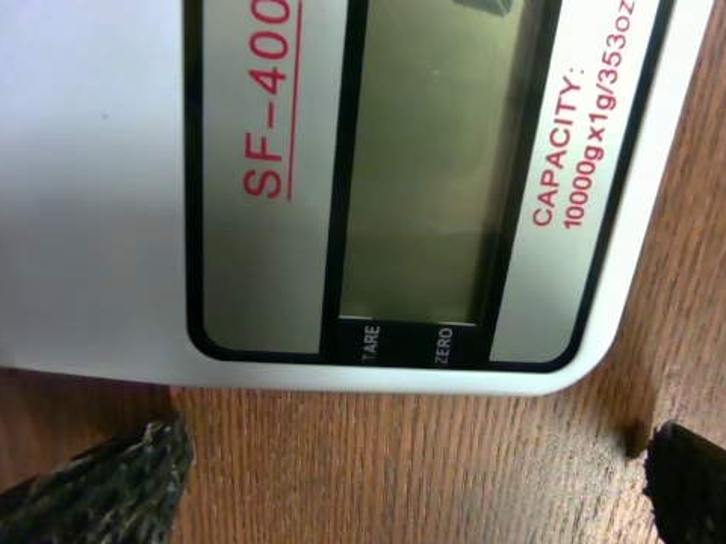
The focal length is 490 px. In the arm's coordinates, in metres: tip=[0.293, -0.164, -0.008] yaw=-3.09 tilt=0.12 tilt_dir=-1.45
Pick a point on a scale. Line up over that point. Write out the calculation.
Scale: at (363, 231)
Where the gripper would land: (423, 435)
Error right in the picture ≈ -0.008 m
Error up in the picture ≈ 0.047 m
Picture right, in the arm's axes = (cos(yaw), sin(yaw)) = (cos(-3.09), sin(-3.09)) = (-0.999, -0.052)
Picture up, in the arm's axes = (-sin(yaw), cos(yaw)) = (0.052, -0.999)
Move = error right × picture right + error up × picture up = -0.008 × (-0.999, -0.052) + 0.047 × (0.052, -0.999) = (0.010, -0.047) m
New position = tip + move = (0.293, -0.164) + (0.010, -0.047) = (0.303, -0.211) m
Distance to move = √(0.010² + (-0.047)²) = 0.048 m
Lined up to begin with (within 0.02 m)? 0.048 ≥ 0.02, so no
